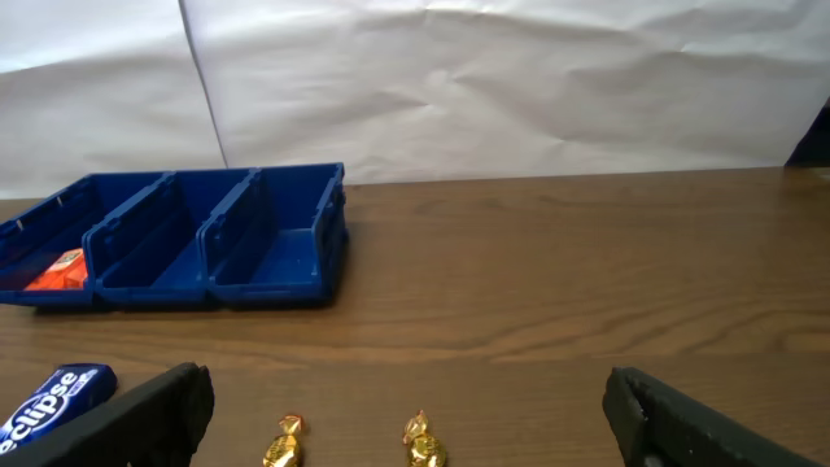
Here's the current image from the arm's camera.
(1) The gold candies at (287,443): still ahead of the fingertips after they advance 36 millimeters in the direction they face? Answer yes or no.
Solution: yes
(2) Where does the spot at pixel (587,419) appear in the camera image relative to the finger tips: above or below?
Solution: below
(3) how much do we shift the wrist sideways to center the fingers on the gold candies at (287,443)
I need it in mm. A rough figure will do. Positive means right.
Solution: -76
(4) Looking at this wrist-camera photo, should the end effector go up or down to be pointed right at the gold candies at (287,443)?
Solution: down
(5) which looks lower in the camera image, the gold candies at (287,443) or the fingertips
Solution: the gold candies at (287,443)
